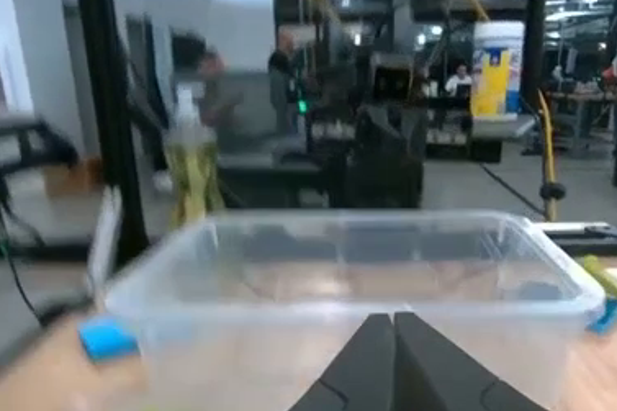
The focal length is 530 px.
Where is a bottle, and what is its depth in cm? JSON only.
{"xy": [190, 141], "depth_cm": 58.7}
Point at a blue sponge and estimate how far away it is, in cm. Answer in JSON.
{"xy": [107, 339], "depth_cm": 52.0}
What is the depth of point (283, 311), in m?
0.25
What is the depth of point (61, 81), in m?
5.51
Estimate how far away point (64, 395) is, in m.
0.45
